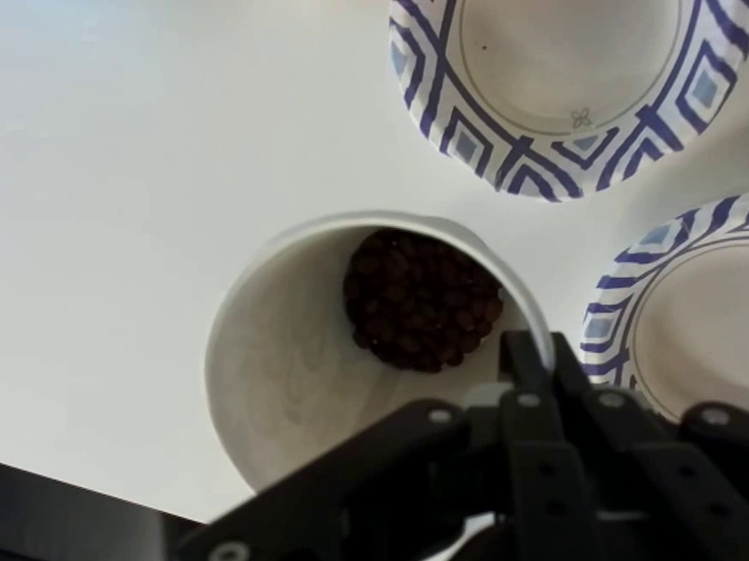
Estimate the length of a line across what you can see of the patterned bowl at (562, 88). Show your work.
Real size ≈ 13.5 cm
Edges: (404, 100), (724, 100)
Size in pixels = 724 - 404 = 320 px
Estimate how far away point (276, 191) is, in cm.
36.7
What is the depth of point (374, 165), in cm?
34.4
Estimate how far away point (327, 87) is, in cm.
33.8
